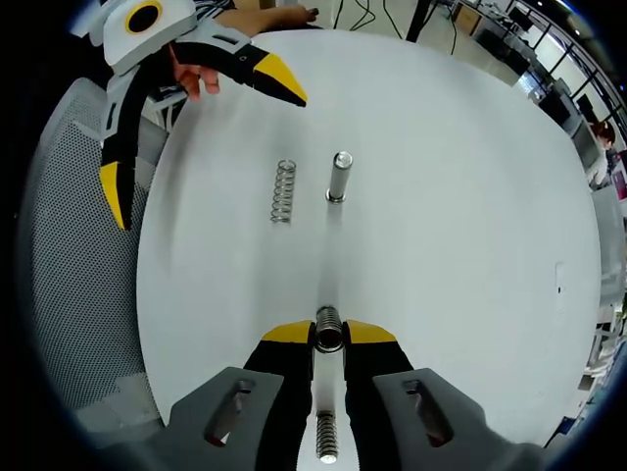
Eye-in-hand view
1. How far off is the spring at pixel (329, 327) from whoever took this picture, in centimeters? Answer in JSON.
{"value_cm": 11.7}
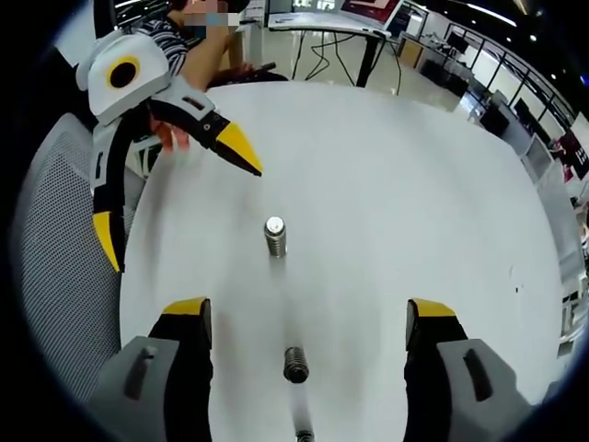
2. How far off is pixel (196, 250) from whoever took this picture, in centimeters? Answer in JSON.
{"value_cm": 17.4}
